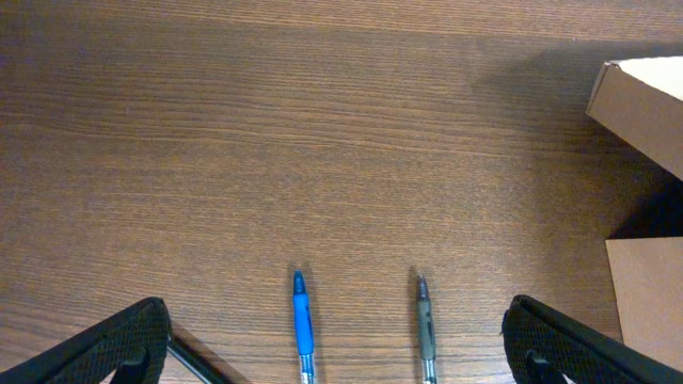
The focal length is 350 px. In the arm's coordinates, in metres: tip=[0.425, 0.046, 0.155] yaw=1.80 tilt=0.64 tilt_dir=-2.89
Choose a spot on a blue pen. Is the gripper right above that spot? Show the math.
Blue pen: pixel (302, 313)
Going straight down, the gripper lands at: (344, 278)
Gap right in the picture ≈ -0.029 m
Gap up in the picture ≈ -0.023 m
Picture right, in the arm's axes = (cos(yaw), sin(yaw)) = (cos(1.80), sin(1.80)) = (-0.227, 0.974)
Picture up, in the arm's axes = (-sin(yaw), cos(yaw)) = (-0.974, -0.227)
Move = gap right × picture right + gap up × picture up = -0.029 × (-0.227, 0.974) + (-0.023) × (-0.974, -0.227) = (0.029, -0.023) m
Target = tip + move = (0.425, 0.046) + (0.029, -0.023) = (0.454, 0.023) m
Length of the move = √(0.029² + (-0.023)²) = 0.037 m
Lined up (within 0.02 m)? 0.037 ≥ 0.02, so no
